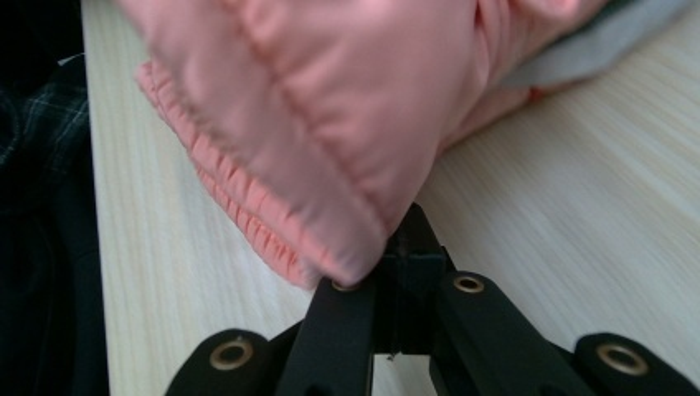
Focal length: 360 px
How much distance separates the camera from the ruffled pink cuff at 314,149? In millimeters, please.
72 mm or so.
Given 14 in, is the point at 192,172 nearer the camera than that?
Yep
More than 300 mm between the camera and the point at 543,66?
Nope
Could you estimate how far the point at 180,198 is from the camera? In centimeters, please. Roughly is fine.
Roughly 15 cm from the viewpoint.
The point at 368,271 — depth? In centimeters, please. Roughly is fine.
I'd say 8 cm.
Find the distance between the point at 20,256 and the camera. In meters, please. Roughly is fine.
I'd estimate 0.25 m.
